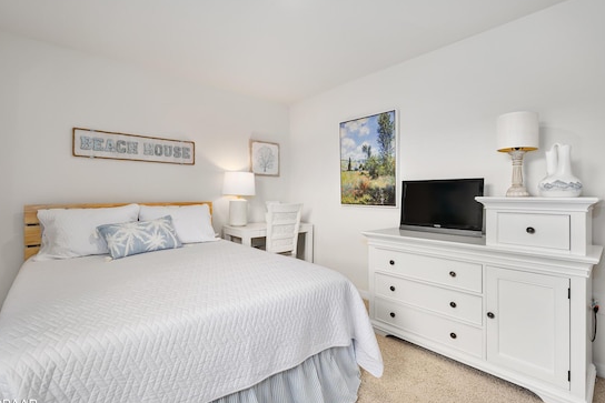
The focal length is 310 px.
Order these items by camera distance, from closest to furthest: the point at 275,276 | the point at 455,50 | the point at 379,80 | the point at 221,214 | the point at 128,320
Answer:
the point at 128,320
the point at 275,276
the point at 455,50
the point at 379,80
the point at 221,214

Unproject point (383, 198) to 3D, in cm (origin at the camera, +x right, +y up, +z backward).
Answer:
(80, 4, -310)

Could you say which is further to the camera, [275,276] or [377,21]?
[377,21]

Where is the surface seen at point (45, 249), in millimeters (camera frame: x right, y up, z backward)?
(-1902, -349, -2325)

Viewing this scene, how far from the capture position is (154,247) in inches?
94.2

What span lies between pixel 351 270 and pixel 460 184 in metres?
1.54

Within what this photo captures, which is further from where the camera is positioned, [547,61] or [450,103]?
[450,103]

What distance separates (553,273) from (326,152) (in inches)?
98.6

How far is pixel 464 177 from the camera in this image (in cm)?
250

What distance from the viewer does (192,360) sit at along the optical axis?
1214mm

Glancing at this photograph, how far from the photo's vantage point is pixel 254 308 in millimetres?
1399

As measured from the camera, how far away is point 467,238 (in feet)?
7.14

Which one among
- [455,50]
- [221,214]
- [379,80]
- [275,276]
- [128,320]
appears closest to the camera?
[128,320]

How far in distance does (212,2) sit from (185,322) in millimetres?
1928

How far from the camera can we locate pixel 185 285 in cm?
156

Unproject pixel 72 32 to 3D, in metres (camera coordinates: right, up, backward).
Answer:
(-1.78, 1.32, -2.37)

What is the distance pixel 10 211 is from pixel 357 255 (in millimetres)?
3070

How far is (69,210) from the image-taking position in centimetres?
239

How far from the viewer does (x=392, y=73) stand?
2.98m

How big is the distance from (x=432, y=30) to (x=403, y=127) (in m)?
0.85

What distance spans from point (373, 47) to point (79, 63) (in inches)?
101

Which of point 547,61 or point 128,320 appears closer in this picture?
point 128,320

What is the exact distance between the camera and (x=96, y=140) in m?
2.80
